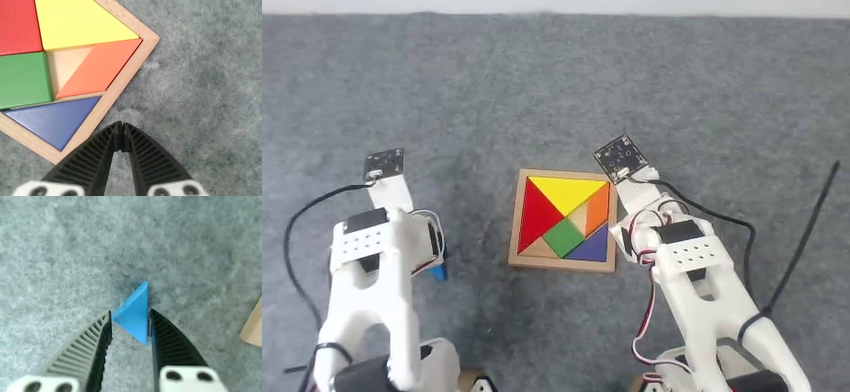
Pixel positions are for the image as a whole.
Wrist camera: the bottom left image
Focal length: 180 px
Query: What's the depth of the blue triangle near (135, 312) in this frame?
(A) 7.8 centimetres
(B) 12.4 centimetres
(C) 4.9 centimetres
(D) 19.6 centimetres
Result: B
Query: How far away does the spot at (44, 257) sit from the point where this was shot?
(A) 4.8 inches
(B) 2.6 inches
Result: A
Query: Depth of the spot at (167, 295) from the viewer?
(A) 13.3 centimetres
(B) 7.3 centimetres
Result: A
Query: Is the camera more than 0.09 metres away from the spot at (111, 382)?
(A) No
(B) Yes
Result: B
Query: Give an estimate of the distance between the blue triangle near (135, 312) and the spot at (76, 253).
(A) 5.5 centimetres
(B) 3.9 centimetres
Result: A
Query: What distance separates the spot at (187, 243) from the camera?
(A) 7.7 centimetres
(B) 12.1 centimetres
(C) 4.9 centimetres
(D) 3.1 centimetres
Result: B
